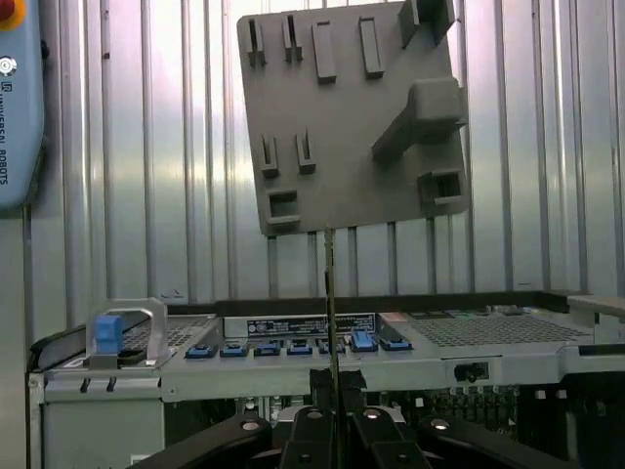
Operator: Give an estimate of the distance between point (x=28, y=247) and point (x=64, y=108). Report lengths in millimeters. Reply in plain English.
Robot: The segment joining point (x=28, y=247) and point (x=64, y=108) has a length of 141 mm.
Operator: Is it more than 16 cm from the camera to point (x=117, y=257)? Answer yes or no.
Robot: Yes
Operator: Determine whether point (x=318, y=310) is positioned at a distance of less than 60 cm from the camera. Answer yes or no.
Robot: Yes
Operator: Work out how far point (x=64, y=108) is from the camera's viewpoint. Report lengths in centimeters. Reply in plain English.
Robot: From the viewpoint of this photo, point (x=64, y=108) is 37.8 cm away.
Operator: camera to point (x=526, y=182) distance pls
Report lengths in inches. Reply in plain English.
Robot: Point (x=526, y=182) has a depth from the camera of 15.4 in.
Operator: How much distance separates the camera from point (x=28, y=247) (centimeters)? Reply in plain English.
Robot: In this image, the depth of point (x=28, y=247) is roughly 37.4 cm.
